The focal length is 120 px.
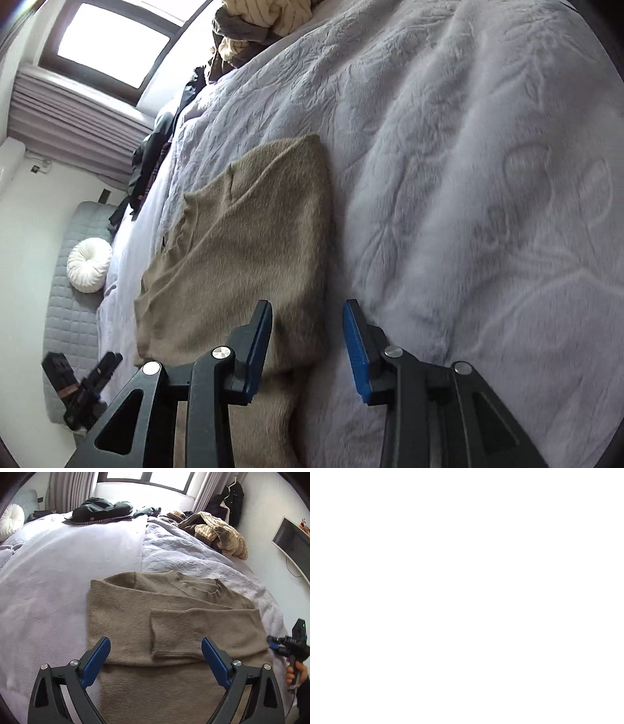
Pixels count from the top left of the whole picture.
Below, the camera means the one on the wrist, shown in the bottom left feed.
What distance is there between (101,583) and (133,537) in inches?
10.46

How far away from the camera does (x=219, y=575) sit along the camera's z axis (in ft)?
1.11

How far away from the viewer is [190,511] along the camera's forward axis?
25.66 inches

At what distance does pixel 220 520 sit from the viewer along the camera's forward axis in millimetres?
502

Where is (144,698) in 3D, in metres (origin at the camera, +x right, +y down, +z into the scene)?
(-0.014, 0.118, 0.114)

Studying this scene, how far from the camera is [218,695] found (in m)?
0.13

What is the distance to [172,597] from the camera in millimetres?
228

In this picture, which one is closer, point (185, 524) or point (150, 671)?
point (150, 671)

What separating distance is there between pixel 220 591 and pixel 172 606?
169mm

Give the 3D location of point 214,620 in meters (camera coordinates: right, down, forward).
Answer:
(0.122, 0.035, 0.229)

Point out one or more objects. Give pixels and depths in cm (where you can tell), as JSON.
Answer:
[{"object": "collar", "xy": [194, 584], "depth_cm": 27.8}, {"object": "lilac plush bedspread", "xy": [48, 592]}, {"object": "bed", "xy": [58, 588], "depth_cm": 17.2}]

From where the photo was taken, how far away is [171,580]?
27.0cm

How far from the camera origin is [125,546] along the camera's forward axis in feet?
1.06

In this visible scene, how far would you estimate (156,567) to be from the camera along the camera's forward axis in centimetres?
28.8

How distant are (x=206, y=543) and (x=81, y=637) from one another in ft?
2.14

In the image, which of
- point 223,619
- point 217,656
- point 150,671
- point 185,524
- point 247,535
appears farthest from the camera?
point 247,535

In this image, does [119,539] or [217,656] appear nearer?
[217,656]

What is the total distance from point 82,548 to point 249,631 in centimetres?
49.9
